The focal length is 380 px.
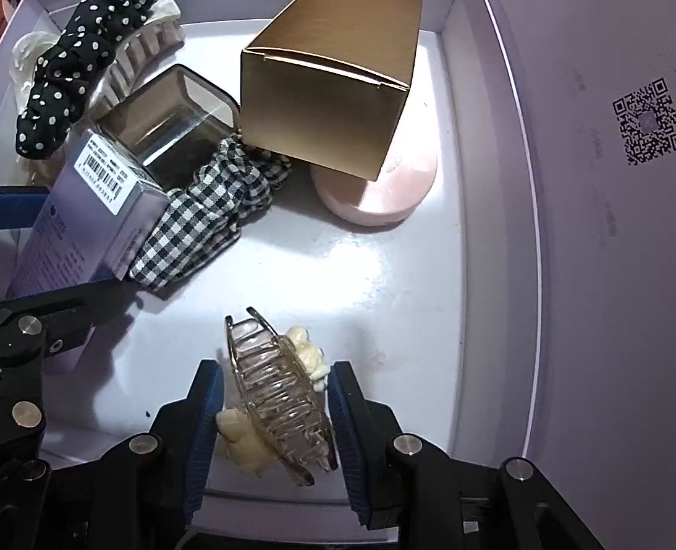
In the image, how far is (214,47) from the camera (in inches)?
6.02

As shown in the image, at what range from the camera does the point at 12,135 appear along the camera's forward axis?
0.114 metres

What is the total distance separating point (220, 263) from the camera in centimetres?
14.2

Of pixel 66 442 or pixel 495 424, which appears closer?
pixel 495 424

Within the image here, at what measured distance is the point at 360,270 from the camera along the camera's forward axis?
14.7 cm

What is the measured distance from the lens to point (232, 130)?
0.403ft

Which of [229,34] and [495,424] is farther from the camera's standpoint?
[229,34]

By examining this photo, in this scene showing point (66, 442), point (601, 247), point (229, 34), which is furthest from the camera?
point (229, 34)

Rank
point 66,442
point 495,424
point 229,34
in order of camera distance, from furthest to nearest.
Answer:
point 229,34 > point 66,442 > point 495,424

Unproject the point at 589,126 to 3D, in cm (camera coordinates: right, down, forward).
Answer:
(8.3, -4.6, 9.6)

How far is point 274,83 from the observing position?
89 mm

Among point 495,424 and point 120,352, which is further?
point 120,352

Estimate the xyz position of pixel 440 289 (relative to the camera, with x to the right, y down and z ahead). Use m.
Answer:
(0.041, 0.006, 0.149)

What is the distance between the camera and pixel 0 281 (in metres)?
0.128

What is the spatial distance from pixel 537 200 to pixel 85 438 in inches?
8.03

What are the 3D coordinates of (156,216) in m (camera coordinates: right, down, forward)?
(-0.059, -0.020, 0.115)

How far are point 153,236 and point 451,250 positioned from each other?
11.4cm

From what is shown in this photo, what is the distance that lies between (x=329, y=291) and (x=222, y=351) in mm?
47

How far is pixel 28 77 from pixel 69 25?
0.038 m

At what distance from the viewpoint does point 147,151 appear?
0.117 metres

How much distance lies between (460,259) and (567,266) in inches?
2.22

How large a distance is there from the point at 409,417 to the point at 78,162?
0.521 ft

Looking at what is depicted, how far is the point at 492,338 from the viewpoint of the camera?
130 mm
